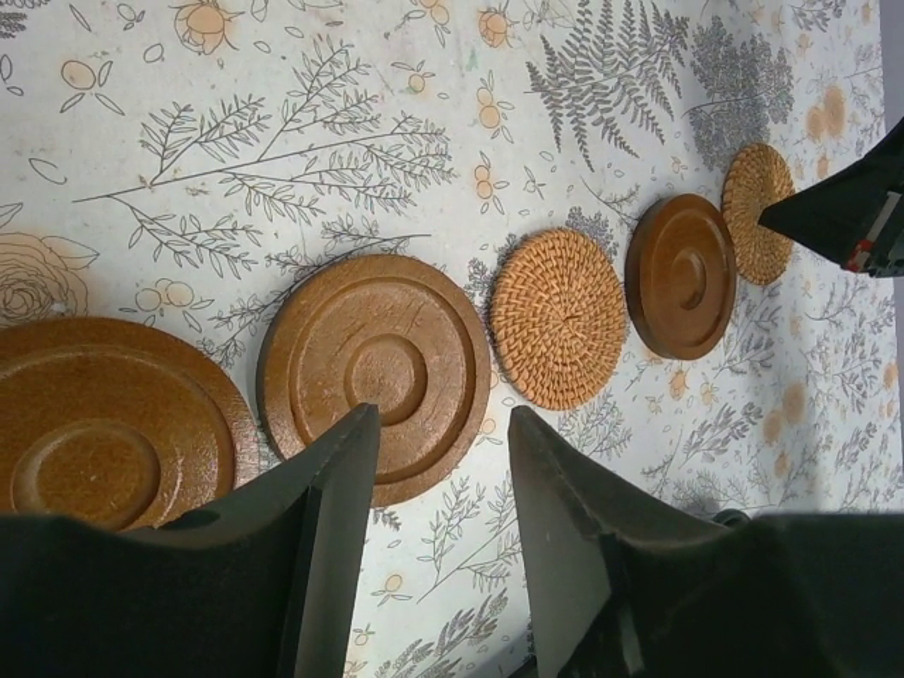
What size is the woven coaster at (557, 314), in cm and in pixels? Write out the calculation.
Physical span ~ 9.7 cm
Edge pixels: (558, 229), (558, 408)
Span in the image = 408 - 229 = 179 px
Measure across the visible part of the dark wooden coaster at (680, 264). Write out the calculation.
Physical span ~ 10.5 cm
Edge pixels: (680, 195), (680, 359)
Span in the image = 359 - 195 = 164 px
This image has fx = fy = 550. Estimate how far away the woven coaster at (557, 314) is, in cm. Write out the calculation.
Depth = focal length * physical span / span in the image = 550 * 9.7 / 179 = 29.8 cm
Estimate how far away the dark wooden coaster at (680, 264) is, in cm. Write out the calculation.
Depth = focal length * physical span / span in the image = 550 * 10.5 / 164 = 35.2 cm
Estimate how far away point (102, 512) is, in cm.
18.3
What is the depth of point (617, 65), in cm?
32.4
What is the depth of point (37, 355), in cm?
16.6
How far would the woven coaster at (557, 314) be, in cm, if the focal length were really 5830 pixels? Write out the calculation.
Depth = focal length * physical span / span in the image = 5830 * 9.7 / 179 = 315.9 cm
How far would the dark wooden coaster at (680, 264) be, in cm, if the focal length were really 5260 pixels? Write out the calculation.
Depth = focal length * physical span / span in the image = 5260 * 10.5 / 164 = 336.8 cm
